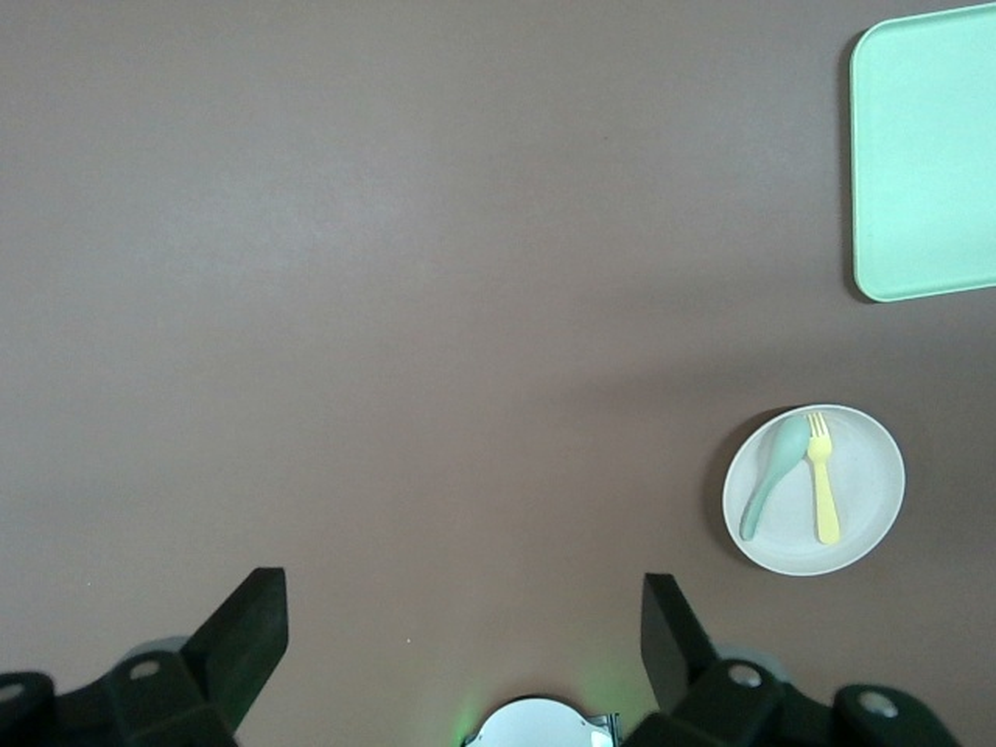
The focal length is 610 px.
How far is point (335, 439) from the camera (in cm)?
65.5
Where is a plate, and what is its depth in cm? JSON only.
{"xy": [869, 487], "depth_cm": 66.8}
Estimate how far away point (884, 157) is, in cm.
59.9
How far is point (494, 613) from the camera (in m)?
0.703
